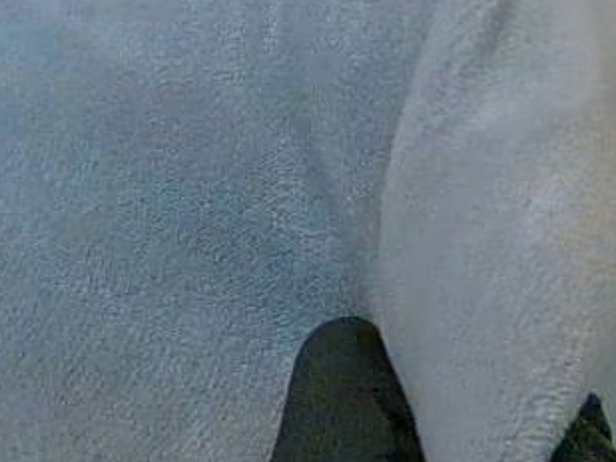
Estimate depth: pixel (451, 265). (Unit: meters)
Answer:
About 0.073 meters.
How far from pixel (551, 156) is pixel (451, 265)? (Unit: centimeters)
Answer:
About 1.4 centimeters apart.
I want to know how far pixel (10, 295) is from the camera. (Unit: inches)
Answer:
Estimated at 4.1 inches.
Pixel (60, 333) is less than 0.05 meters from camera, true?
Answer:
nope
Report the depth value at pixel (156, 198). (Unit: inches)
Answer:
Roughly 4.3 inches.
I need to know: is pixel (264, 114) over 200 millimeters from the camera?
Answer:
nope
